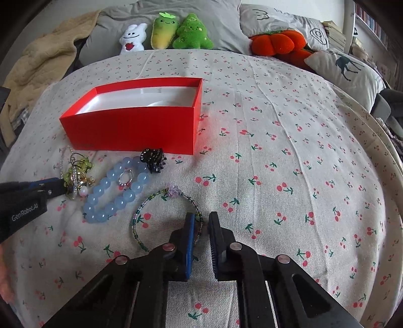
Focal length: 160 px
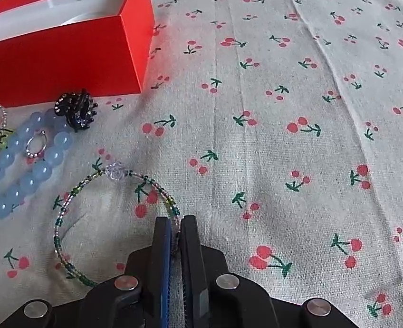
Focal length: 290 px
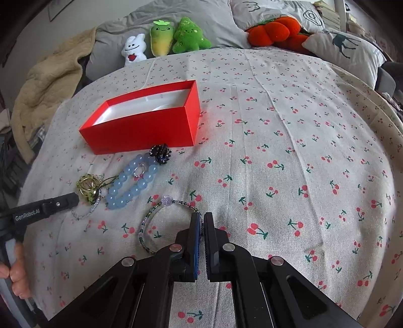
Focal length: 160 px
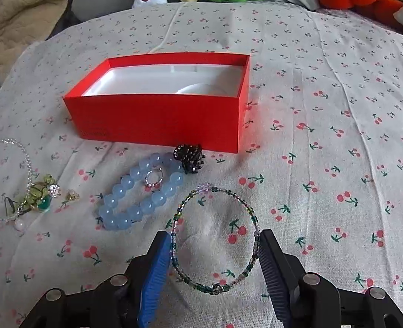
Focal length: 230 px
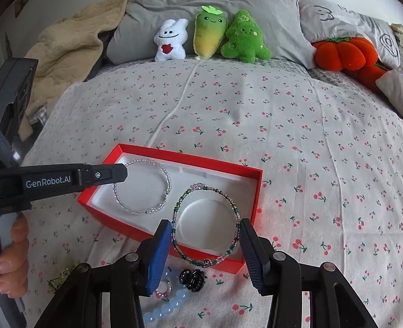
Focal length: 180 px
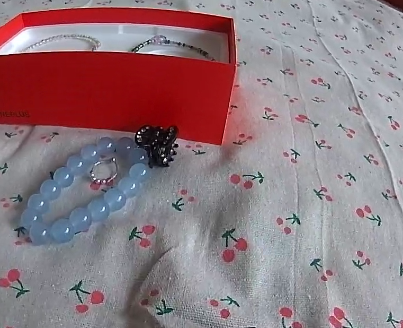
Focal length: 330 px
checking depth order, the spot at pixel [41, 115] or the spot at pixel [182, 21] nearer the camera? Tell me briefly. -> That's the spot at pixel [41, 115].
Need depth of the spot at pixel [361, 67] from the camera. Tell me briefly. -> About 34.9 cm from the camera.
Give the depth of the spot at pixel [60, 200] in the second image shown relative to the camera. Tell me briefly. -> I'd say 14.0 cm.
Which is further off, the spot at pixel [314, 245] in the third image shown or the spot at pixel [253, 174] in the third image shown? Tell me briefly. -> The spot at pixel [253, 174] in the third image shown, by depth.
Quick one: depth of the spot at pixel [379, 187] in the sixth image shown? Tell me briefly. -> The camera is 20.1 cm from the spot at pixel [379, 187] in the sixth image shown.
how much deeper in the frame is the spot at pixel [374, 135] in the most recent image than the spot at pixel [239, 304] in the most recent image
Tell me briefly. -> About 11.6 cm further away.
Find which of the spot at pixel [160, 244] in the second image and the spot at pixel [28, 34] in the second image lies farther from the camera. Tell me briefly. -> I'd go with the spot at pixel [28, 34] in the second image.
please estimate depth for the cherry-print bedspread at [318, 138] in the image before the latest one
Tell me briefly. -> It's 26.2 cm away.
